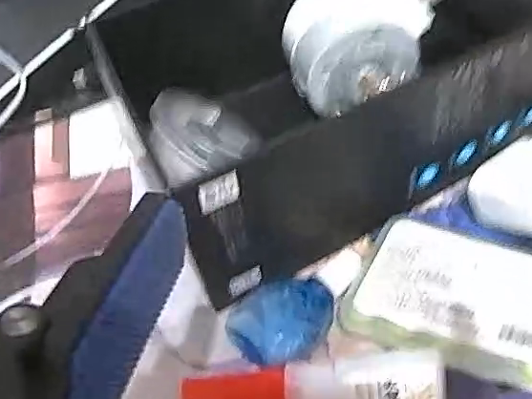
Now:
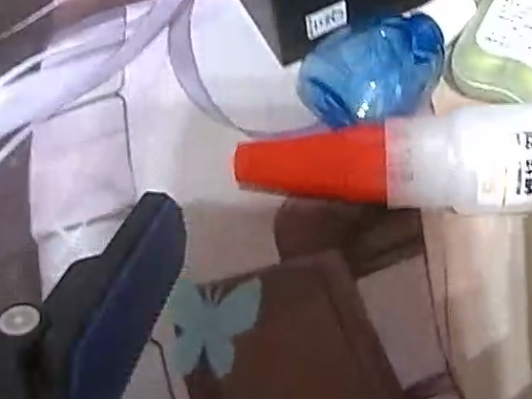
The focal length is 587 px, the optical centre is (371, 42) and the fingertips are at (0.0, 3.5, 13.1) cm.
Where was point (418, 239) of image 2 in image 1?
out of view
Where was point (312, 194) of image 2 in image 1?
out of view
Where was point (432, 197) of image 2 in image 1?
out of view
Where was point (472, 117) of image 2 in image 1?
[348, 365]
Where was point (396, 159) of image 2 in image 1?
[292, 394]
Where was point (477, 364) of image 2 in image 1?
out of view
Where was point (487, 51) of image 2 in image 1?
[362, 311]
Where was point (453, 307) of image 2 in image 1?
out of view
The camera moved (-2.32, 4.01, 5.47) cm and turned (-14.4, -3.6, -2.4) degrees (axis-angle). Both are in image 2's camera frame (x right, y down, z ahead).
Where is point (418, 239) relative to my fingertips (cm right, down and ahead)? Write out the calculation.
Same point in image 1: out of view, so can't triangulate
Depth ≈ 13.3 cm
Right of the camera = (x - centre x) * depth / focal length = (418 - 371) * 13.3 / 587 = 1.1 cm
Down from the camera = (y - centre y) * depth / focal length = (239 - 42) * 13.3 / 587 = 4.5 cm
Offset = (right, down, depth) - fingertips = (1.1, 4.5, 13.3) - (0.0, 3.5, 13.1) = (1.1, 1.0, 0.2) cm
Between the fingers? maybe
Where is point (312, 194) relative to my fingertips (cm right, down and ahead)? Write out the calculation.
Same point in image 1: out of view, so can't triangulate
Depth ≈ 13.2 cm
Right of the camera = (x - centre x) * depth / focal length = (312 - 371) * 13.2 / 587 = -1.3 cm
Down from the camera = (y - centre y) * depth / focal length = (194 - 42) * 13.2 / 587 = 3.4 cm
Offset = (right, down, depth) - fingertips = (-1.3, 3.4, 13.2) - (0.0, 3.5, 13.1) = (-1.3, -0.1, 0.1) cm
Between the fingers? yes
